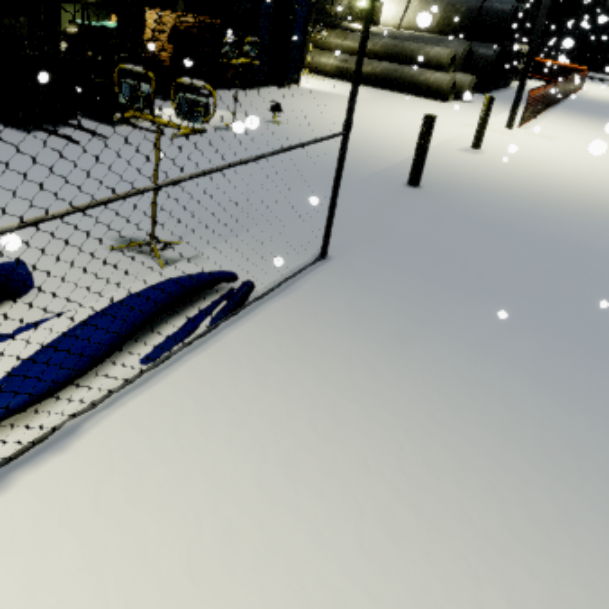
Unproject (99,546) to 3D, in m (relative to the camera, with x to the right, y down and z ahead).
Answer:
(-1.01, 1.16, 2.89)

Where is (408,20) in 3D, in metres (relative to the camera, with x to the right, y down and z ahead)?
(4.61, -12.82, 24.95)

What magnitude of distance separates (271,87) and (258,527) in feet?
54.1

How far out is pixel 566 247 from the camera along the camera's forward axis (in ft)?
25.9

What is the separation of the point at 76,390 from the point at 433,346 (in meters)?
2.90

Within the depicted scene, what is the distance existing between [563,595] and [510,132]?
568 inches

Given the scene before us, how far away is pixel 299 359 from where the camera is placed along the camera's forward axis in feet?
15.0

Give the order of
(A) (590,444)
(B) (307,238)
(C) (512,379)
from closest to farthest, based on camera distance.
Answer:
(A) (590,444) < (C) (512,379) < (B) (307,238)

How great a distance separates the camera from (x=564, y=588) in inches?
126

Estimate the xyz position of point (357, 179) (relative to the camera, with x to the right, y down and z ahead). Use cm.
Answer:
(90, -221, 983)

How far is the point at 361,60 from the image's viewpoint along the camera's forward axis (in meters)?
5.33

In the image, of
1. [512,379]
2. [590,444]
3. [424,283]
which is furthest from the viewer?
[424,283]

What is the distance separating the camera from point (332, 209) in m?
6.08

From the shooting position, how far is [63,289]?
515 cm

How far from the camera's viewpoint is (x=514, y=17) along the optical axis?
2455 centimetres

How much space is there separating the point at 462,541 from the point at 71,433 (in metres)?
2.31

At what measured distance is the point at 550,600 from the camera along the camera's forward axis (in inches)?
123

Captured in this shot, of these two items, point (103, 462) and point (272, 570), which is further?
point (103, 462)

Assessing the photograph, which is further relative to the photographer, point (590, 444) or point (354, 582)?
point (590, 444)

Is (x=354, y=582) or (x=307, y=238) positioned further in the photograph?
(x=307, y=238)

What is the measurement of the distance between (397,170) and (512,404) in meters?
6.47

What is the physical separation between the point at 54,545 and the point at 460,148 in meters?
11.8

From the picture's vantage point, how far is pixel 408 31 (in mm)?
24881
